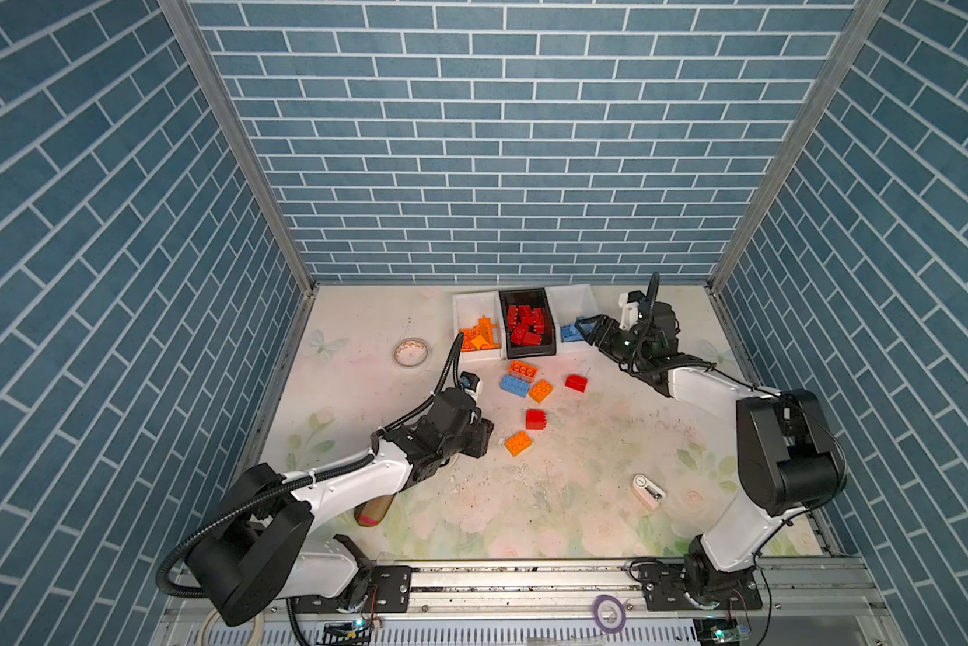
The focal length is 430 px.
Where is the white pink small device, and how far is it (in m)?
(647, 490), 0.849 m
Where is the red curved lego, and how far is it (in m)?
(572, 381), 1.014 m
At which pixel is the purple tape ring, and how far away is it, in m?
(610, 614), 0.733 m
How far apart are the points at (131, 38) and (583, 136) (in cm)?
80.3
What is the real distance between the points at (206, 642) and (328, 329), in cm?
66.1
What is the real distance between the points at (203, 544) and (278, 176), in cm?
83.1
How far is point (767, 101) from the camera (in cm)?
88.6
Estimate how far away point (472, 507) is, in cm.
84.6
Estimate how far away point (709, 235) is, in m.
1.150
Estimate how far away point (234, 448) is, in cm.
92.6
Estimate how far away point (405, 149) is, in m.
0.956
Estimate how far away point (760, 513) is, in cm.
52.5
